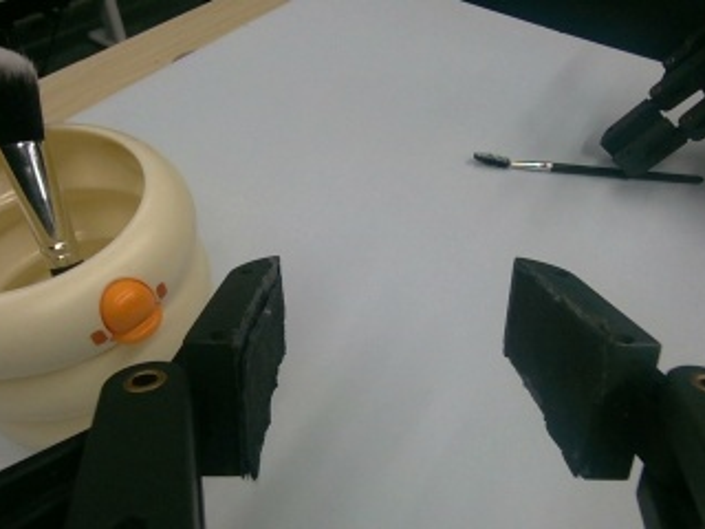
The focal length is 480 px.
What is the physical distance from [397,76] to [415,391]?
0.948 ft

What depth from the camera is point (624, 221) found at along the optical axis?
0.318m

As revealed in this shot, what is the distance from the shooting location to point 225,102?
0.372 metres

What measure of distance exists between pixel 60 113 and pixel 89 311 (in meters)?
0.325

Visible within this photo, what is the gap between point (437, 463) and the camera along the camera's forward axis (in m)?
0.209

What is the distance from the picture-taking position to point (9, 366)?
0.136 meters

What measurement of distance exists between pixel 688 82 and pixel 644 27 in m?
0.296

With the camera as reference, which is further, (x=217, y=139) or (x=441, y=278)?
(x=217, y=139)

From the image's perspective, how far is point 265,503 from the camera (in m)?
0.194

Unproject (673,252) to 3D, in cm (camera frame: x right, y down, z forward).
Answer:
(20.5, -0.8, 30.3)

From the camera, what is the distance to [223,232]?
0.287 meters

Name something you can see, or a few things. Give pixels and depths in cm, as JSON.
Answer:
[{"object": "orange knob", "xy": [131, 307], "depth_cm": 14.2}, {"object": "cream ribbed cup", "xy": [31, 320], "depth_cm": 13.2}, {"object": "larger brush", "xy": [25, 155], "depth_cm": 16.7}, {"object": "thin brush", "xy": [587, 168], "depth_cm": 34.3}]

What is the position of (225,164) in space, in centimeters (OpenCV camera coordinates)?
(-8.6, -6.8, 32.6)

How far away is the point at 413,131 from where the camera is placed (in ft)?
1.195

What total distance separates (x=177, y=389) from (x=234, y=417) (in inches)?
0.45

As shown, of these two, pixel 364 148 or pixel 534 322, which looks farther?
pixel 364 148

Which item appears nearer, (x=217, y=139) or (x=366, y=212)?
(x=366, y=212)

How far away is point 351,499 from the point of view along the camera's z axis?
19.8 cm
